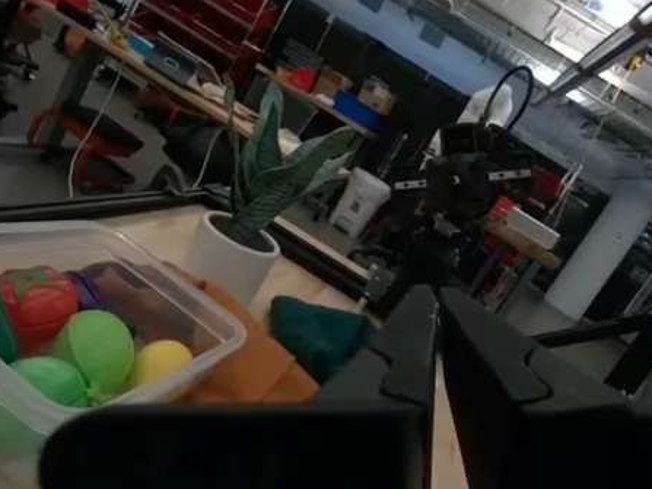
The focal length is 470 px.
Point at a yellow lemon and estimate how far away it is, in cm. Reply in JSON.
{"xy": [165, 355], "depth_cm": 33.4}
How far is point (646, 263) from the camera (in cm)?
489.9
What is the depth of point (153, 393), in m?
0.266
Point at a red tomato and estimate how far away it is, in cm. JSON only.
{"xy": [35, 289], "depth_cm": 31.3}
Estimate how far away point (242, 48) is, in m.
4.799
